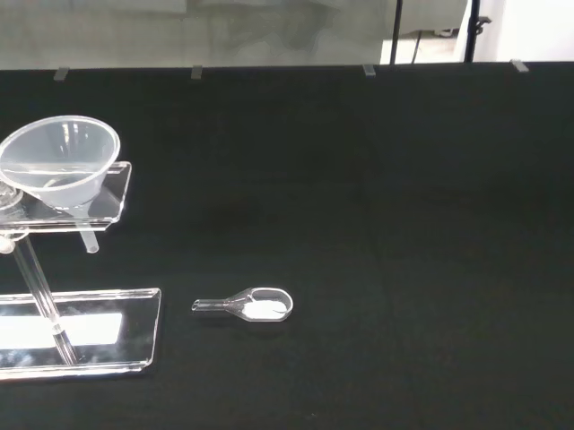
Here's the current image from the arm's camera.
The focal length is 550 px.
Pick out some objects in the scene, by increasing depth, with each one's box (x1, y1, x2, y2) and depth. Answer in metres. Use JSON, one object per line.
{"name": "translucent plastic funnel", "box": [0, 116, 120, 209], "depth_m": 0.454}
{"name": "clear acrylic stand", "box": [0, 162, 161, 380], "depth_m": 0.557}
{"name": "clear glass flask", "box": [192, 288, 293, 322], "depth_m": 0.586}

